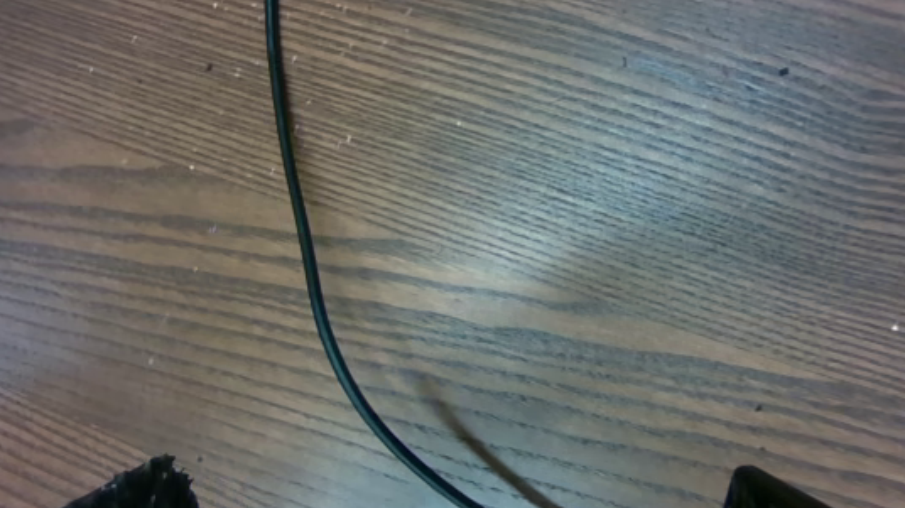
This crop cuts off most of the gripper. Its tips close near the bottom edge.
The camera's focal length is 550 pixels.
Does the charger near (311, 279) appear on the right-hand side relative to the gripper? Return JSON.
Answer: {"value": false}
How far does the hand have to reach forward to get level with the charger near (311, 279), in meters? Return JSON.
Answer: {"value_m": 0.119}
